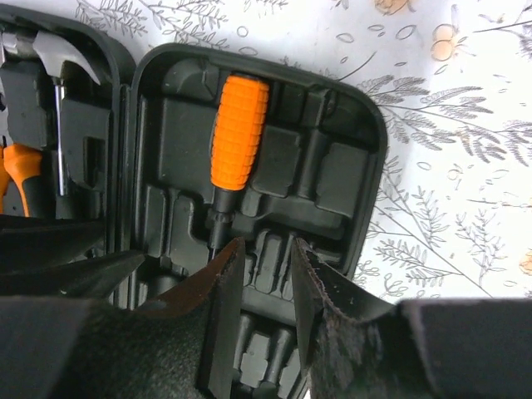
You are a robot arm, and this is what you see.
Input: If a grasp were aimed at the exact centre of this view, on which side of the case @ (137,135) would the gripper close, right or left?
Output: right
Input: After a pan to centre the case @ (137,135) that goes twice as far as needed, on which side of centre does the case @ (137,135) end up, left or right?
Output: right
